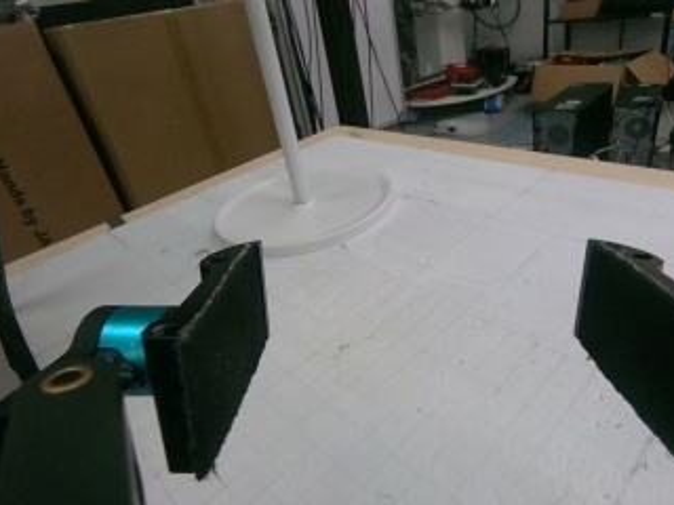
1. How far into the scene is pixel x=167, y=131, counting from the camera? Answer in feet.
5.8 feet
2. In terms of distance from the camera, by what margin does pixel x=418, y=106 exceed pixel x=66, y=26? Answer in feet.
4.4 feet
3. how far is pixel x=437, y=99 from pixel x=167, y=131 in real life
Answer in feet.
5.8 feet
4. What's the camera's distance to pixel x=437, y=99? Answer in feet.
9.4 feet
